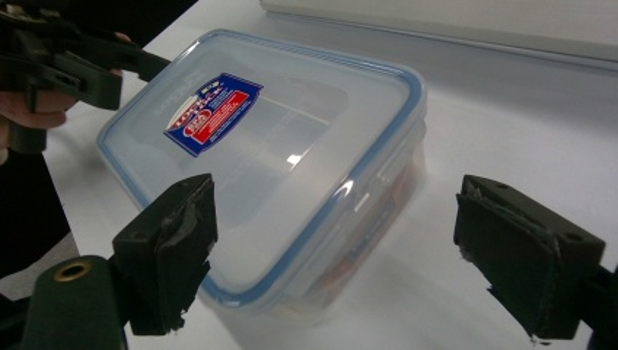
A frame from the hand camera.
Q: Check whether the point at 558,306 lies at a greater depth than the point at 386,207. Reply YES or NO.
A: NO
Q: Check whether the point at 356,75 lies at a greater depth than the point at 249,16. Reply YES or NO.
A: NO
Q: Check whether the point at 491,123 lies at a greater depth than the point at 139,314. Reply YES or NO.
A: YES
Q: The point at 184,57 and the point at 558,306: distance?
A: I get 9.2 inches.
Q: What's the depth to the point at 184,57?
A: 8.6 inches, roughly.
